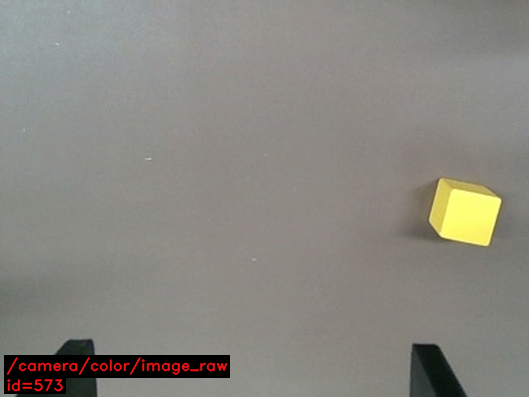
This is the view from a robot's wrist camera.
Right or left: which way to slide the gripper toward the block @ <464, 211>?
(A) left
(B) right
(B)
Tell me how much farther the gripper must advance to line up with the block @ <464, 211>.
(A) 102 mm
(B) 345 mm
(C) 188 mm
(B)
